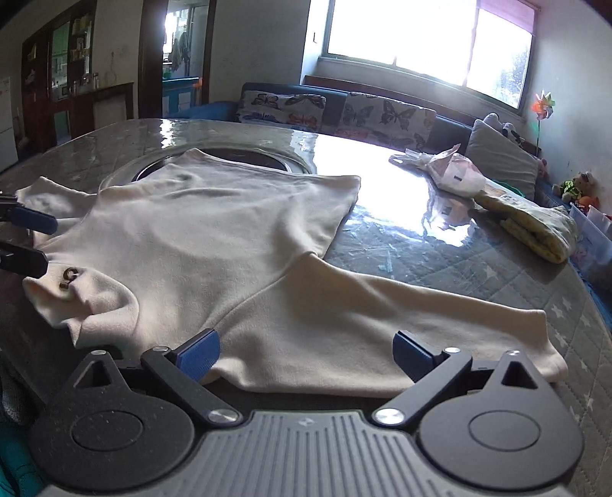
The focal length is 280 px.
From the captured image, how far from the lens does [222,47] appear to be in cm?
174.4

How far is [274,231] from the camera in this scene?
26.0 centimetres

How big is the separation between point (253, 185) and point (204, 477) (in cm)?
35.3

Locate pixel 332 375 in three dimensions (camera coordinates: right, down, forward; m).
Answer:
(0.015, 0.062, 0.150)

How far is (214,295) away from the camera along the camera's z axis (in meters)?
0.189

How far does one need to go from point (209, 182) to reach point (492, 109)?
9.402 ft

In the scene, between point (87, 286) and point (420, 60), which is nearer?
point (87, 286)

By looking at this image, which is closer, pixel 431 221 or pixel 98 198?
pixel 98 198

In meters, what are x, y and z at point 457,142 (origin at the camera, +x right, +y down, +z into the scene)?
(1.060, -0.856, 1.654)

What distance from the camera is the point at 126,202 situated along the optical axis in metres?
0.283

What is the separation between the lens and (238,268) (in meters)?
0.211

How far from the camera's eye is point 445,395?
65 mm

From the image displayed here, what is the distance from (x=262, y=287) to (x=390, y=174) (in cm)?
36.0

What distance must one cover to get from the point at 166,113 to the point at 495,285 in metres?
3.692

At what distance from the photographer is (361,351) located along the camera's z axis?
6.59 inches

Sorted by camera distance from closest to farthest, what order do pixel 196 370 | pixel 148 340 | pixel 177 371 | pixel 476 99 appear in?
pixel 177 371
pixel 196 370
pixel 148 340
pixel 476 99

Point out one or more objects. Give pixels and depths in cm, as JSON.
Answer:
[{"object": "grey quilted table", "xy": [477, 260], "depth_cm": 28.0}]

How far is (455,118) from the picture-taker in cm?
195.0
